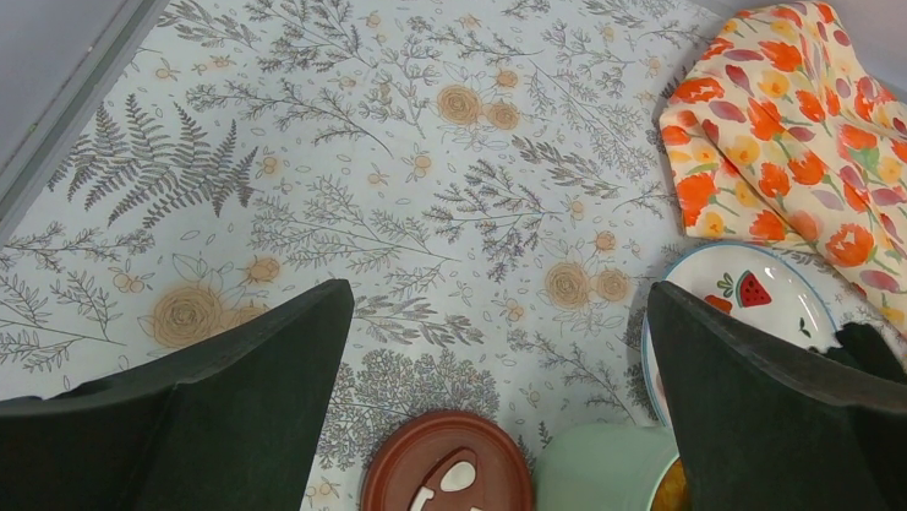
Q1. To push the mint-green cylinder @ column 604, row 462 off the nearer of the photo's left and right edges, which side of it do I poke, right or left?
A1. left

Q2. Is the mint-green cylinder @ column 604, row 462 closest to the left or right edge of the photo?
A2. right

